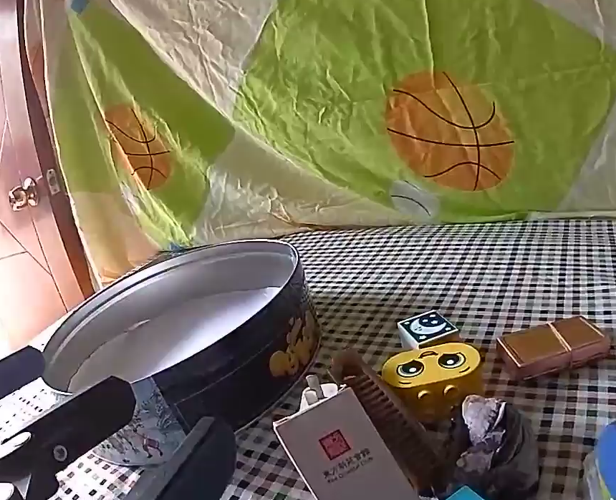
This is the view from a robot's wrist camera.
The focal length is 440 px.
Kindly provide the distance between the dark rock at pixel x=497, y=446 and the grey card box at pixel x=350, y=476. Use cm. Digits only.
7.2
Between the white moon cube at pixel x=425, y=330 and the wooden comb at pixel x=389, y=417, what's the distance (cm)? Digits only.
8.5
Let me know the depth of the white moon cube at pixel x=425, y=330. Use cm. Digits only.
29.6
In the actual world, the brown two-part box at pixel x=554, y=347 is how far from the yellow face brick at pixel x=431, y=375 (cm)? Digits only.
9.0
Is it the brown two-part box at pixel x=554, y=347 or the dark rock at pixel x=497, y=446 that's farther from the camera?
brown two-part box
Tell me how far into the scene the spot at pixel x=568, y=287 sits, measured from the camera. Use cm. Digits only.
35.1
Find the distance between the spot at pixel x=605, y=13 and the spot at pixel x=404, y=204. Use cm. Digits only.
36.8
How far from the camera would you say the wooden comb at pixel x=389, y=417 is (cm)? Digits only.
23.0
